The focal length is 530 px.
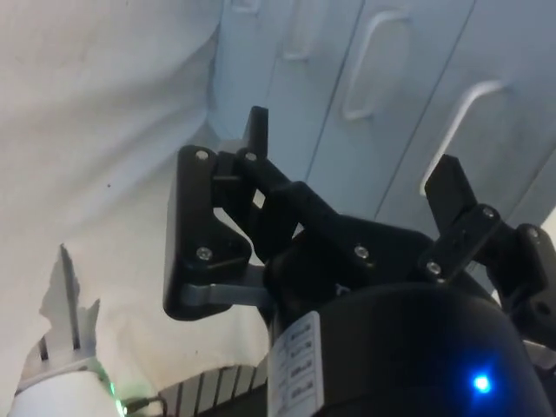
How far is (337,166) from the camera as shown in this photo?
0.38 metres

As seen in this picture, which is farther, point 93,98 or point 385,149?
point 93,98

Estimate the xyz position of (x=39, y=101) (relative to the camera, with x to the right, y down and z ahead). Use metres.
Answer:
(-0.200, -0.097, 0.444)

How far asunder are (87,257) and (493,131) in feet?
1.54

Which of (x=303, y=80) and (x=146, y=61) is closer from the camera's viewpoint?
(x=303, y=80)

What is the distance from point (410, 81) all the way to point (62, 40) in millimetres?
280

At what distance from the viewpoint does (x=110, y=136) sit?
501 millimetres

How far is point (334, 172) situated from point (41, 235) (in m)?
0.33

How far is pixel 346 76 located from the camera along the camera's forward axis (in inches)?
13.55

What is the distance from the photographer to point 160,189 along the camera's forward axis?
1.906 feet

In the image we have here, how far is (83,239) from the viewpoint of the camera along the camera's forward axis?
572 millimetres

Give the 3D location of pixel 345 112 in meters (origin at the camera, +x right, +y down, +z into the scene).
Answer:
(0.044, -0.070, 0.352)

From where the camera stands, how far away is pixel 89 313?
2.165ft

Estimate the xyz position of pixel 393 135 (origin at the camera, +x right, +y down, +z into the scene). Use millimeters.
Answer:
(68, -50, 320)

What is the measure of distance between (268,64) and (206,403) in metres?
0.78

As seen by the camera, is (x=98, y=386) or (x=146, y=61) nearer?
(x=146, y=61)

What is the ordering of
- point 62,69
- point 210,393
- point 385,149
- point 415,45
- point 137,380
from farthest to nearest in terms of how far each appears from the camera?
point 210,393, point 137,380, point 62,69, point 385,149, point 415,45

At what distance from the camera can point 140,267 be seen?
65.2 cm

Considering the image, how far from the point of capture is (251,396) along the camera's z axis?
3.565 feet

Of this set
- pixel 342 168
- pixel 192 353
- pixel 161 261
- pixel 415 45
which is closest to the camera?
pixel 415 45

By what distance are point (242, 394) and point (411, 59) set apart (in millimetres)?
914

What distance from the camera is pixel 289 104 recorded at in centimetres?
41.0

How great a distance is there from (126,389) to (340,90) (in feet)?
1.84
